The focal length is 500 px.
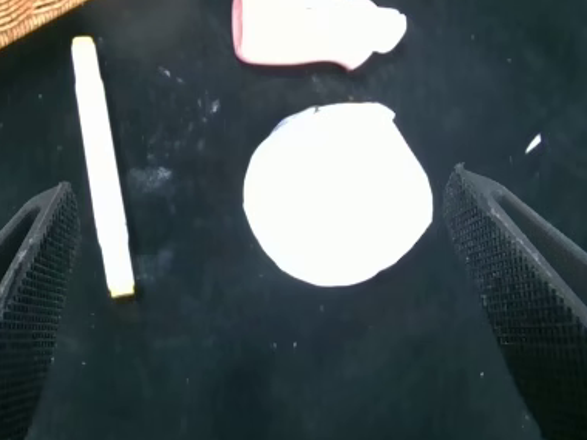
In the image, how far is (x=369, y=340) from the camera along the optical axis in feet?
0.983

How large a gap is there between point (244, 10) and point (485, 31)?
0.673 ft

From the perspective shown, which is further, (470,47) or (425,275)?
(470,47)

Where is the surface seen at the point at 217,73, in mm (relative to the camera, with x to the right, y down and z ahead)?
(-49, -93, 312)

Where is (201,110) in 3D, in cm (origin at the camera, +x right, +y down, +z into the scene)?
(-5.7, -6.8, 30.1)

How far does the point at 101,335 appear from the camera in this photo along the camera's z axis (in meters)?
0.248

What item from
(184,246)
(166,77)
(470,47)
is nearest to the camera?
(184,246)

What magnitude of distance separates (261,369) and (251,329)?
0.072 feet

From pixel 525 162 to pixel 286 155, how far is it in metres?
0.194

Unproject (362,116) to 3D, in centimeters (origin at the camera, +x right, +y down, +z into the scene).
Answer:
(3.9, -6.1, 30.0)

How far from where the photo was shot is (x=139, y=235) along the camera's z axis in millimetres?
268

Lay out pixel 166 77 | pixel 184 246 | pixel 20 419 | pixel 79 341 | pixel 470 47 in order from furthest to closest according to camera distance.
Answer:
pixel 470 47 > pixel 166 77 > pixel 184 246 > pixel 79 341 > pixel 20 419

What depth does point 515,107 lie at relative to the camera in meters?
0.390

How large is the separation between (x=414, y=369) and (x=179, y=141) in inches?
7.56

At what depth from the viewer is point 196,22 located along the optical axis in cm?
31.7

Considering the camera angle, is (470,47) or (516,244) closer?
(516,244)

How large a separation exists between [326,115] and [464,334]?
158mm

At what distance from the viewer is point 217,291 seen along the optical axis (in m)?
0.276

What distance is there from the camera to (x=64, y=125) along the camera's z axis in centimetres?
26.9

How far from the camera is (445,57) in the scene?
381 millimetres

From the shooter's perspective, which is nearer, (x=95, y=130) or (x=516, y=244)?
(x=516, y=244)

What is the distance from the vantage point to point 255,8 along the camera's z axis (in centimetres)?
29.9

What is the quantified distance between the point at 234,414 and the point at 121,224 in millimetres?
116
